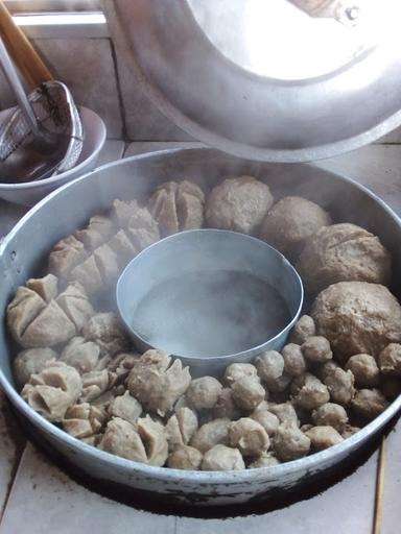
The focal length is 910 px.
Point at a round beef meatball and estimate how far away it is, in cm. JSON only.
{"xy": [344, 258], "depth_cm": 85.3}
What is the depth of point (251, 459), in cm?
75.6
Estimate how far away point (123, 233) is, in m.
0.91
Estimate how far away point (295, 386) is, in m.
0.81
